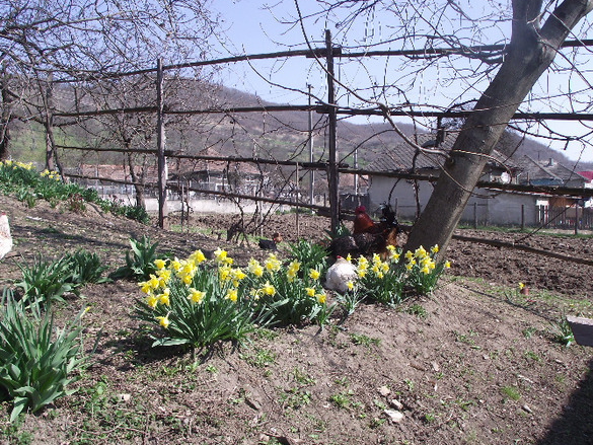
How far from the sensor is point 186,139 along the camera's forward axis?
9306mm

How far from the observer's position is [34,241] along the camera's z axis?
523 cm

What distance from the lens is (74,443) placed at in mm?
2044

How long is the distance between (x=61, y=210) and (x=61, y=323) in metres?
5.81

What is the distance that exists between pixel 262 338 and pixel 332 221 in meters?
3.01

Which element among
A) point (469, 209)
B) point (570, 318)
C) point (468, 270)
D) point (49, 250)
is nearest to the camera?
point (570, 318)

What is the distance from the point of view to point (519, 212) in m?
25.5

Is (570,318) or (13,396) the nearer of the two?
(13,396)

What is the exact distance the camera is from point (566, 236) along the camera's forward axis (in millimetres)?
16104

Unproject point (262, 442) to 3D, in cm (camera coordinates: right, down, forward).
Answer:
(-16, 102, 229)

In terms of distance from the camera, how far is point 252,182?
11006 mm

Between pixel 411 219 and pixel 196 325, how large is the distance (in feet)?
85.7

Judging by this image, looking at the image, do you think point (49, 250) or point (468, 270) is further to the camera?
point (468, 270)

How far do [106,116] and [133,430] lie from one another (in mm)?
8694

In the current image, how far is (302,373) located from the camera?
2.88 metres

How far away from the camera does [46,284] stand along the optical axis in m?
3.32

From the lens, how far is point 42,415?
2152 mm

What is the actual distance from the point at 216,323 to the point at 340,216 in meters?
3.64

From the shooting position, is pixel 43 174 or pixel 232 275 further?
pixel 43 174

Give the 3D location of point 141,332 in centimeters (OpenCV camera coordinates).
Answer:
(-91, 65, 291)

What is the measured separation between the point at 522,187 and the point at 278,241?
4.98 m

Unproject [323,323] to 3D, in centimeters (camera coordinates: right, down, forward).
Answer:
(19, 71, 345)

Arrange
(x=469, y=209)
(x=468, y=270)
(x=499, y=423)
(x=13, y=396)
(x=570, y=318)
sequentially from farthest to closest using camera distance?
(x=469, y=209)
(x=468, y=270)
(x=570, y=318)
(x=499, y=423)
(x=13, y=396)
